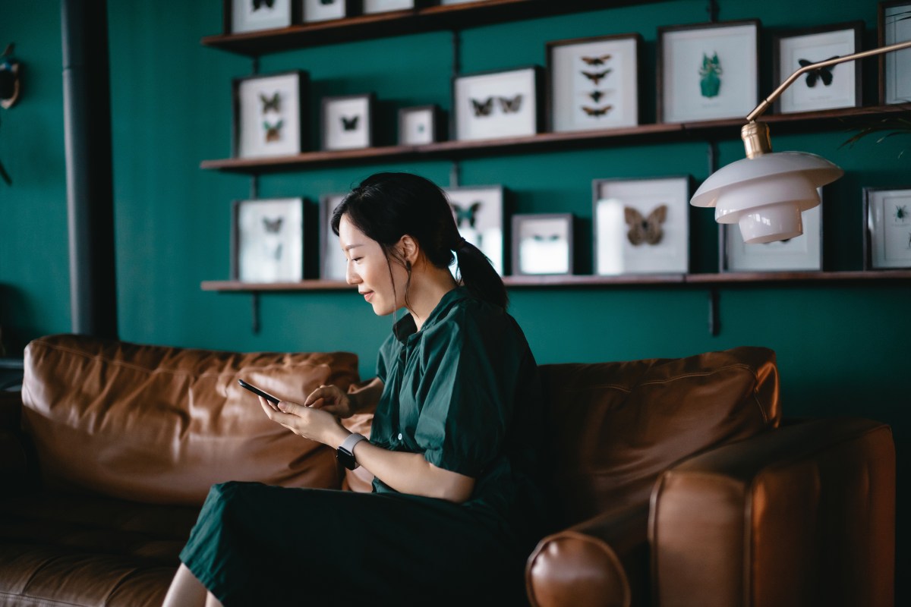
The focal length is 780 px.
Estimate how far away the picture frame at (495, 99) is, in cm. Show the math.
Edges: (453, 103), (537, 103)
True size ≈ 28.9 cm
Apparent size = 537 − 453 = 84 px
Distance = focal length × true size ÷ apparent size = 780 × 28.9 ÷ 84 = 268.4 cm
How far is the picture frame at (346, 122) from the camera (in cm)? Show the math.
Edges: (346, 96), (346, 149)
True size ≈ 20.1 cm
Apparent size = 149 − 96 = 53 px
Distance = focal length × true size ÷ apparent size = 780 × 20.1 ÷ 53 = 295.8 cm
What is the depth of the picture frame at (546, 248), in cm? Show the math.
Edges: (543, 213), (543, 275)
True size ≈ 20.9 cm
Apparent size = 275 − 213 = 62 px
Distance = focal length × true size ÷ apparent size = 780 × 20.9 ÷ 62 = 262.9 cm
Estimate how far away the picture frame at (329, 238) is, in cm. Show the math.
Edges: (333, 194), (332, 280)
True size ≈ 32.5 cm
Apparent size = √((333 − 332)² + (280 − 194)²) = 86 px
Distance = focal length × true size ÷ apparent size = 780 × 32.5 ÷ 86 = 294.8 cm
